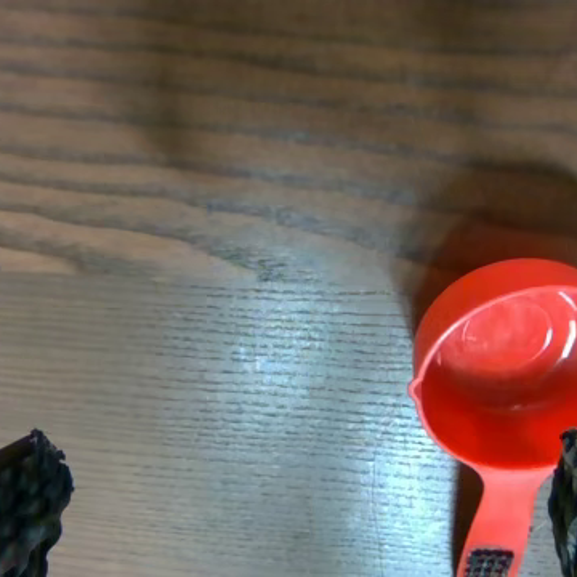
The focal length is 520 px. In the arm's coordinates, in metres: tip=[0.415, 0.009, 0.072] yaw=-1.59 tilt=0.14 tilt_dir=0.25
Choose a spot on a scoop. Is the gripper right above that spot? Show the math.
Scoop: at (532, 372)
Going straight down, the gripper lands at: (320, 315)
Error right in the image ≈ 0.070 m
Error up in the image ≈ -0.018 m
Image right, in the arm's axes = (cos(yaw), sin(yaw)) = (cos(-1.59), sin(-1.59)) = (-0.019, -1.000)
Image up, in the arm's axes = (-sin(yaw), cos(yaw)) = (1.000, -0.019)
Move = error right × image right + error up × image up = 0.070 × (-0.019, -1.000) + (-0.018) × (1.000, -0.019) = (-0.019, -0.070) m
New position = tip + move = (0.415, 0.009) + (-0.019, -0.070) = (0.396, -0.061) m
Length of the move = √((-0.019)² + (-0.070)²) = 0.073 m
Lined up (within 0.02 m)? 0.073 ≥ 0.02, so no
